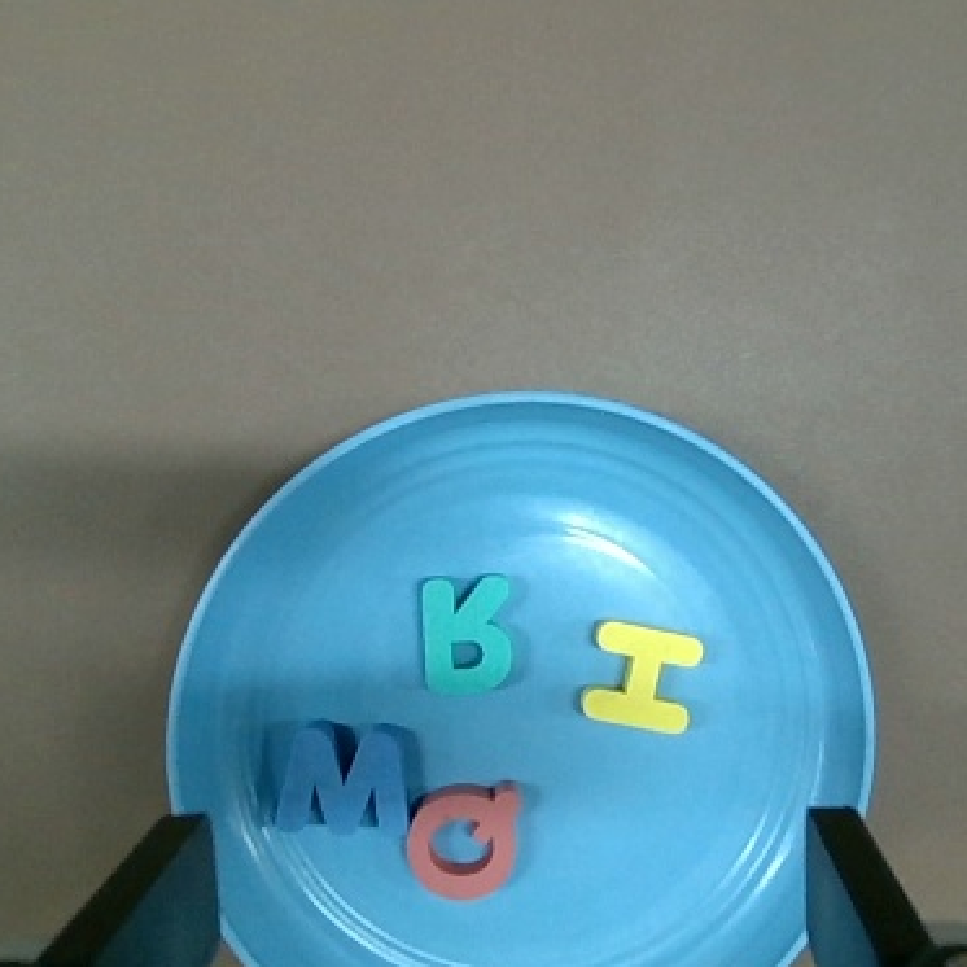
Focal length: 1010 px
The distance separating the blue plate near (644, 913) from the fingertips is 159 millimeters.
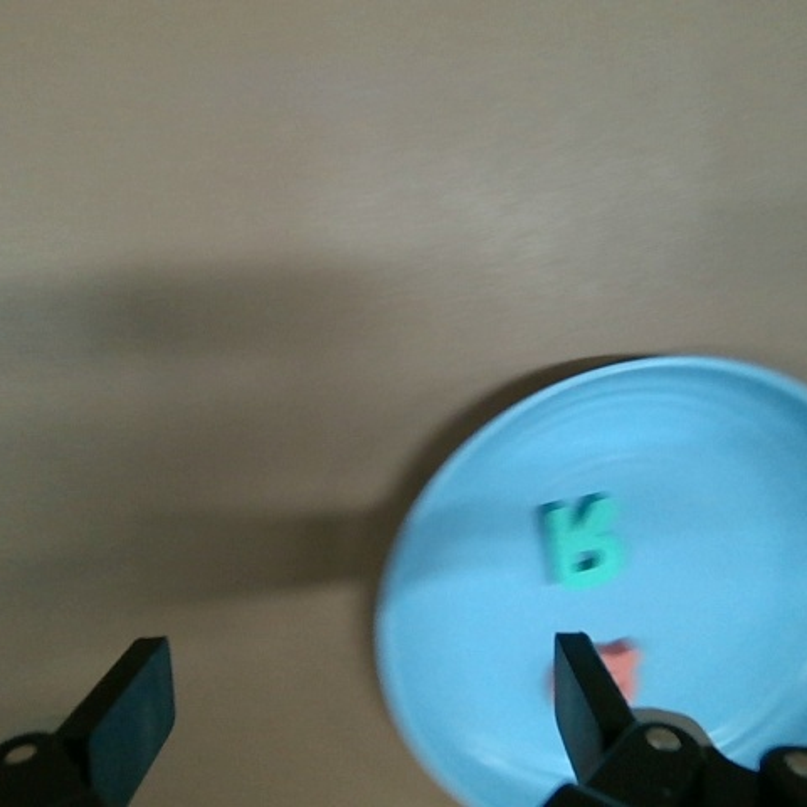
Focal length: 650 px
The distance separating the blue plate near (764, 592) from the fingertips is 181 millimeters.
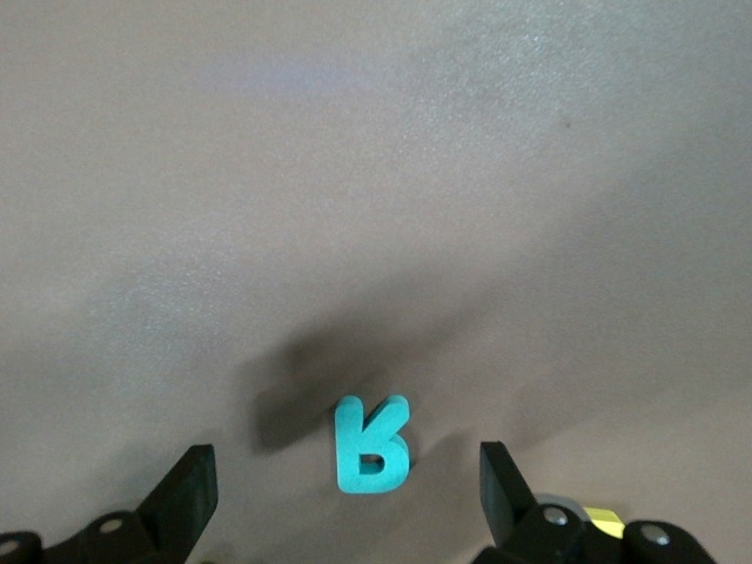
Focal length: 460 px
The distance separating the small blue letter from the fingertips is 10 millimeters.
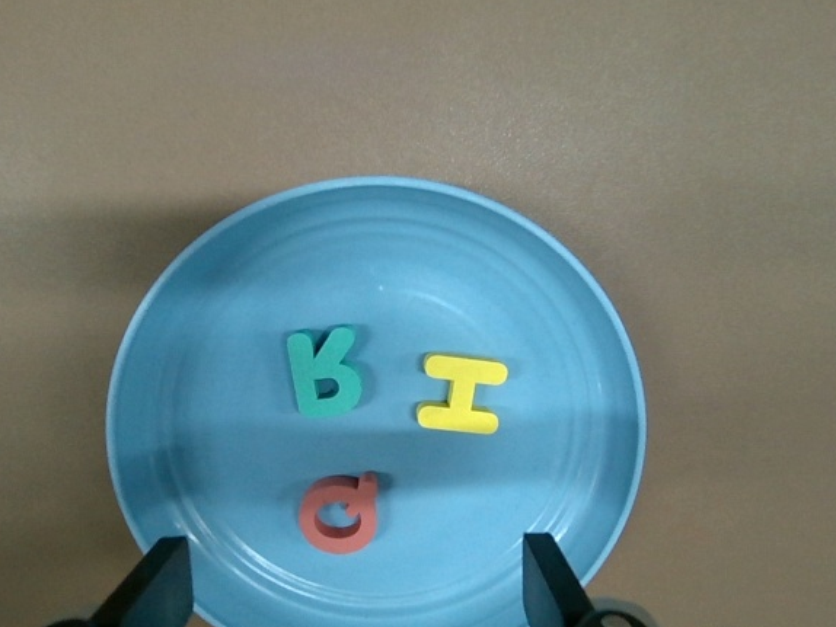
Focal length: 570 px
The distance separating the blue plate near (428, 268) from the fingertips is 99 millimeters.
